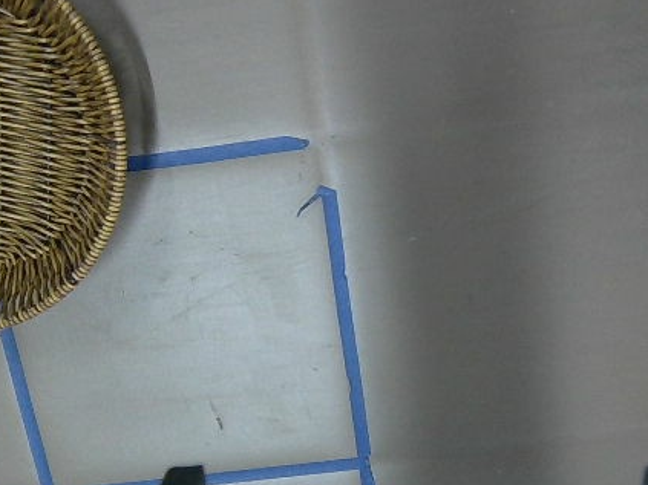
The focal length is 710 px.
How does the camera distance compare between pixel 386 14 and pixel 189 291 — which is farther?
pixel 189 291

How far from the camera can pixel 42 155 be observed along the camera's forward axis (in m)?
0.469

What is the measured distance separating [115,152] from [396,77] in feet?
0.588

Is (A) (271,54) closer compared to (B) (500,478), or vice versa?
(A) (271,54)

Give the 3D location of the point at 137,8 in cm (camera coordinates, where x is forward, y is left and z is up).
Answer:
(44.9, 11.6, 14.6)

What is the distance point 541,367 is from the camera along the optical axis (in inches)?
19.35

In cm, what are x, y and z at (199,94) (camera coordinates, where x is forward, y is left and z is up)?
(45.9, 7.9, 9.5)

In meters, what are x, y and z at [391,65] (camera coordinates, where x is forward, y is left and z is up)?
(0.448, -0.043, 0.112)

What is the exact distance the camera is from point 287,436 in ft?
1.688

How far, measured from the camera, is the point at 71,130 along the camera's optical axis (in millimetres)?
463

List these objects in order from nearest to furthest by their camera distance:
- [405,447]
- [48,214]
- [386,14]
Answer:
[386,14], [48,214], [405,447]

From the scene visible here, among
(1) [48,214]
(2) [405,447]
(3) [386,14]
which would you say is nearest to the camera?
(3) [386,14]

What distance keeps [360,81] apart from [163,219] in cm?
16.0

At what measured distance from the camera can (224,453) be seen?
52.1cm

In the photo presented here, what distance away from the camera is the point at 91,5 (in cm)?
44.9

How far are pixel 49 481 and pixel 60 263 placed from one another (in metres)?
0.180

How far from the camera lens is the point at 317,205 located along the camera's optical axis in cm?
47.3

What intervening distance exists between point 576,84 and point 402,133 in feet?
0.375

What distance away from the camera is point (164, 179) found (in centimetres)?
47.3

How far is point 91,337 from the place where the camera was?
0.503m

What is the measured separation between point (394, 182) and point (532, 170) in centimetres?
9.0

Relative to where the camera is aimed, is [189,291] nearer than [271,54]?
No

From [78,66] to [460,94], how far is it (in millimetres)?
238
